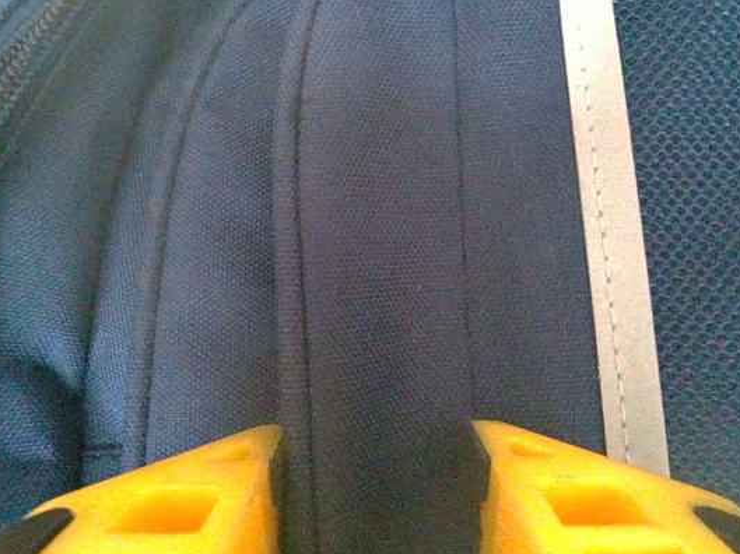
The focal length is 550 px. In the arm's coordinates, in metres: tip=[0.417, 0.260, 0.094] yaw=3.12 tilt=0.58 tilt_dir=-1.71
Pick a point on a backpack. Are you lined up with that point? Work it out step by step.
Backpack: pixel (288, 167)
Spot straight below the gripper: (379, 453)
Offset right in the picture ≈ -0.015 m
Offset up in the picture ≈ 0.049 m
Picture right, in the arm's axes = (cos(yaw), sin(yaw)) = (cos(3.12), sin(3.12)) = (-1.000, 0.022)
Picture up, in the arm's axes = (-sin(yaw), cos(yaw)) = (-0.022, -1.000)
Move = offset right × picture right + offset up × picture up = -0.015 × (-1.000, 0.022) + 0.049 × (-0.022, -1.000) = (0.014, -0.049) m
New position = tip + move = (0.417, 0.260) + (0.014, -0.049) = (0.431, 0.211) m
Length of the move = √(0.014² + (-0.049)²) = 0.051 m
Lined up (within 0.02 m)? 0.051 ≥ 0.02, so no
